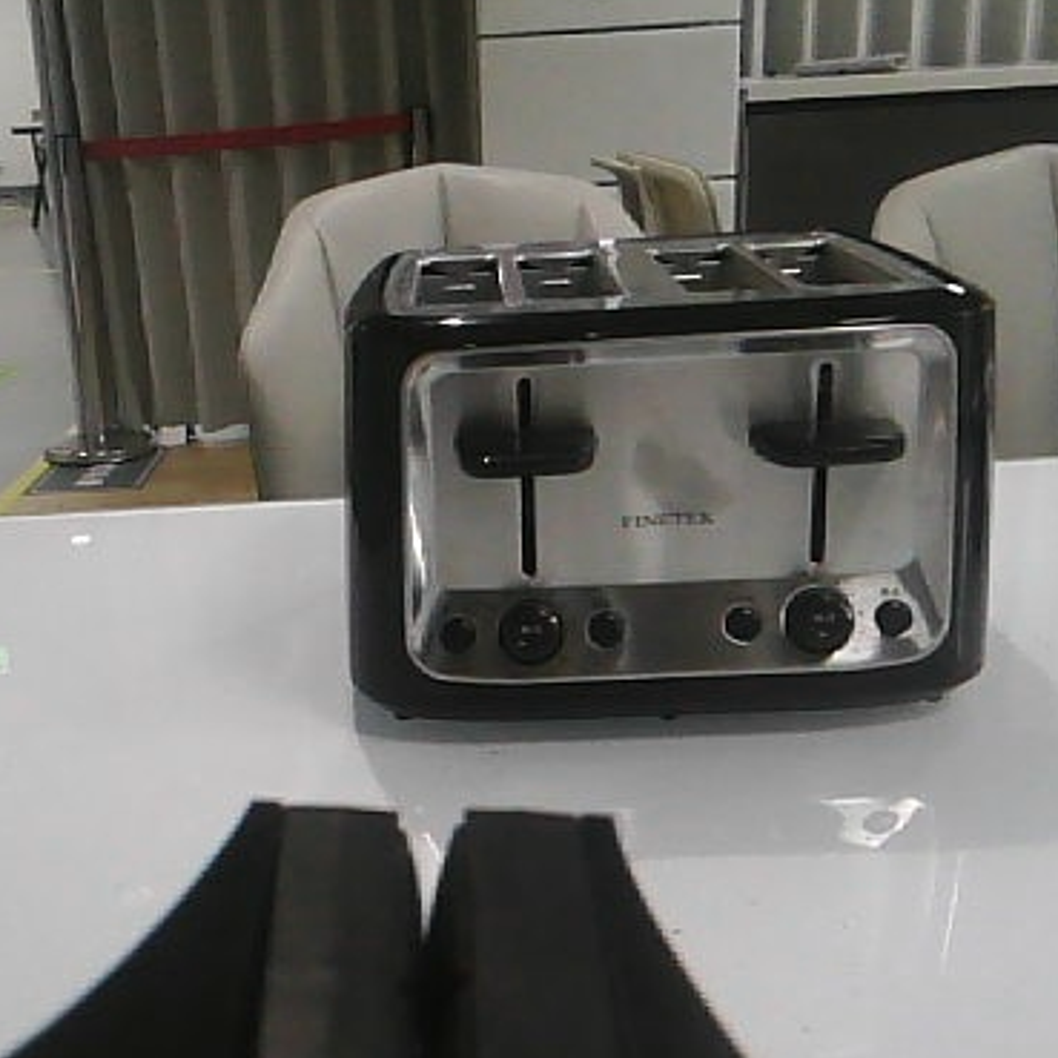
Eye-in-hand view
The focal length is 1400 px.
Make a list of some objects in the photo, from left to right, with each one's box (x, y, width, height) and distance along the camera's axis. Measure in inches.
1. beige upholstered chair: [241, 163, 398, 336], 54.8 in
2. black and silver toaster: [347, 232, 645, 485], 21.7 in

